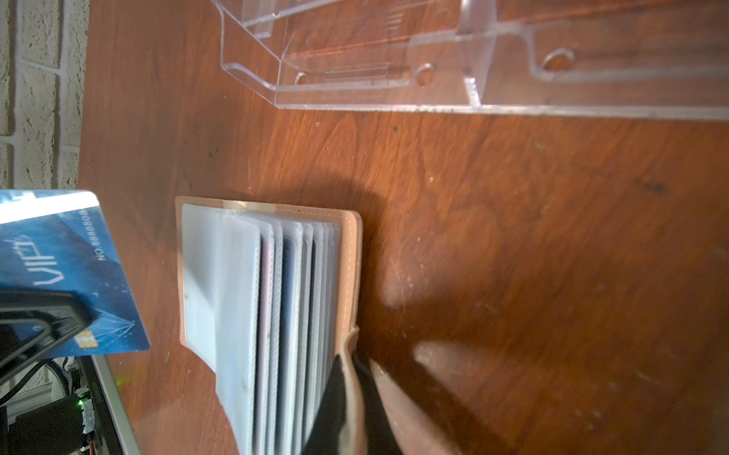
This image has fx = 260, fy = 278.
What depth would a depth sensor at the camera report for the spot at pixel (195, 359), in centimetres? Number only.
18.6

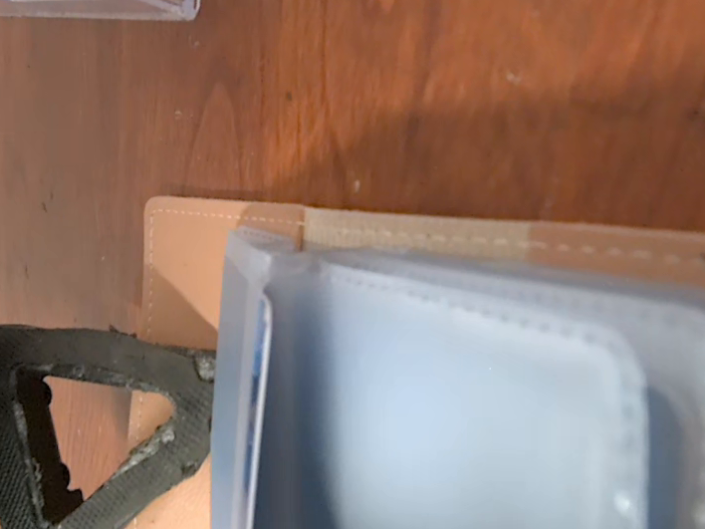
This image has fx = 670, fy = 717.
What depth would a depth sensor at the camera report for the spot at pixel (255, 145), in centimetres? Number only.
12.9

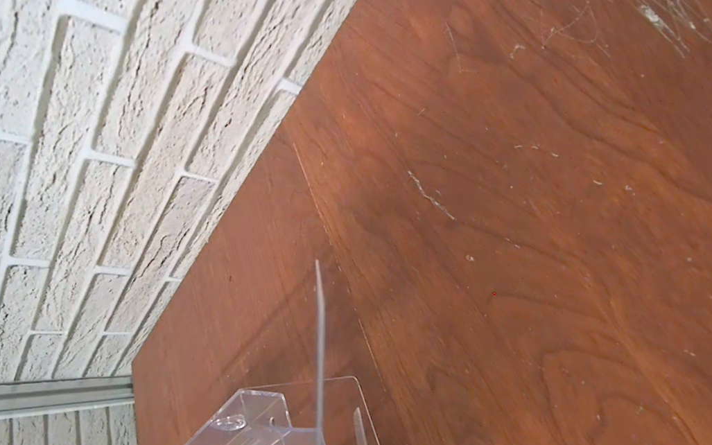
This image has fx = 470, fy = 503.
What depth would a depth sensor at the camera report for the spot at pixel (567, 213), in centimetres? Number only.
25.3

